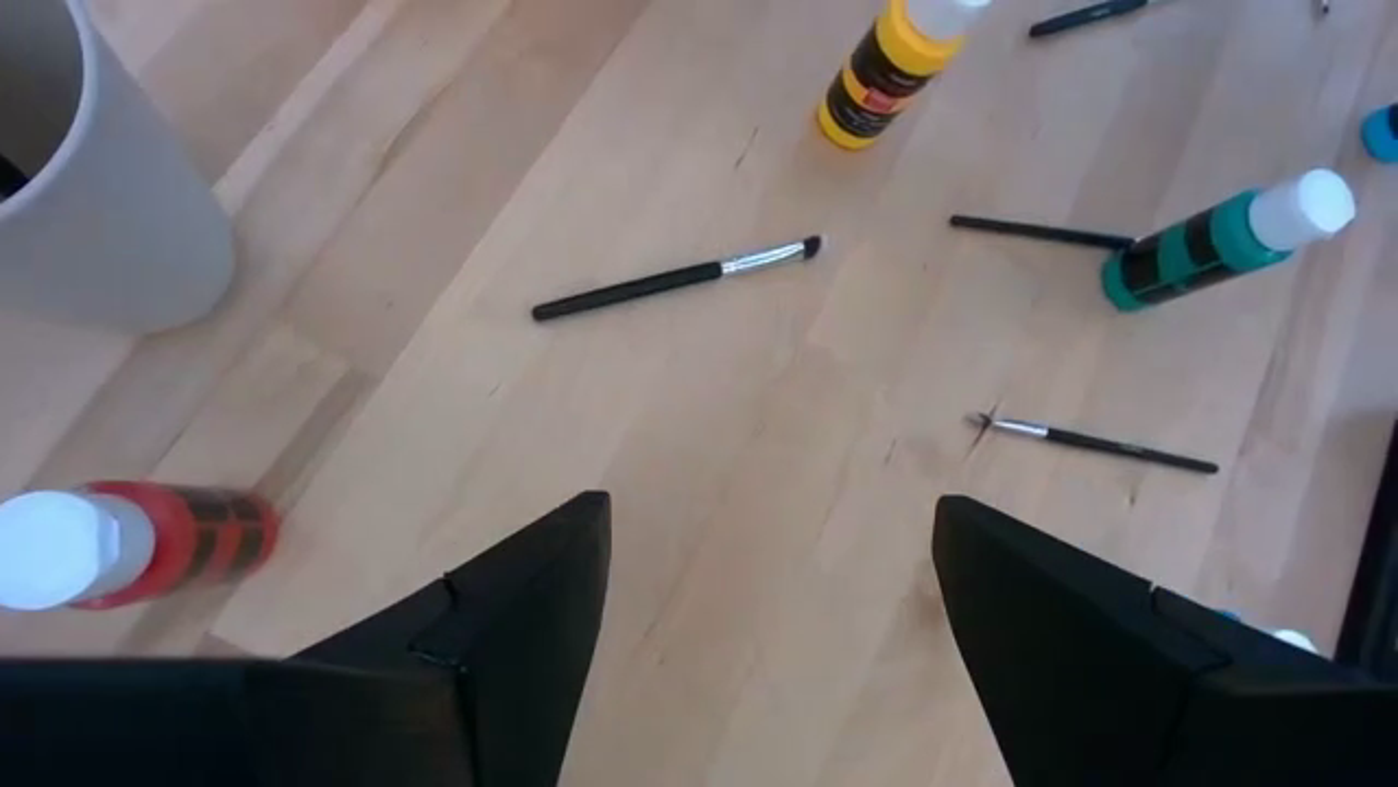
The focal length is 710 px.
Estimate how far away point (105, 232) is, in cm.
18.1
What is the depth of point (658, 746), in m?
0.280
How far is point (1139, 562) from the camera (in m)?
0.345
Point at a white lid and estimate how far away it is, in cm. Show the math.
Pixel: (1302, 210)
Edge pixels: (1289, 182), (1314, 238)
Apparent span = sqrt((1314 - 1289)^2 + (238 - 182)^2) = 61 px
Actual span ≈ 2.4 cm
Depth = focal length * actual span / apparent span = 710 * 2.4 / 61 = 27.9 cm
